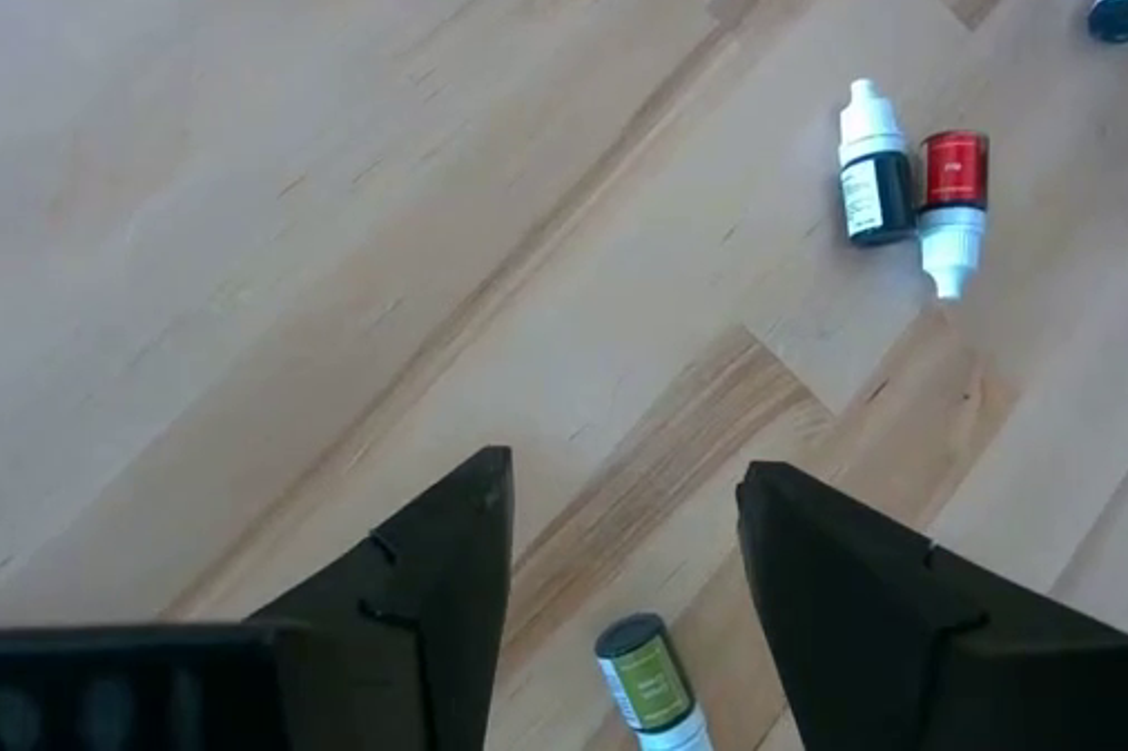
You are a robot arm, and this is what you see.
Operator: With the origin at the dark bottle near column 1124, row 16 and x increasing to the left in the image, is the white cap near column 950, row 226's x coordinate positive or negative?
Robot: positive
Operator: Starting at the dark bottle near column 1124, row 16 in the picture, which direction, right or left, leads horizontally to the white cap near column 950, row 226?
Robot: left
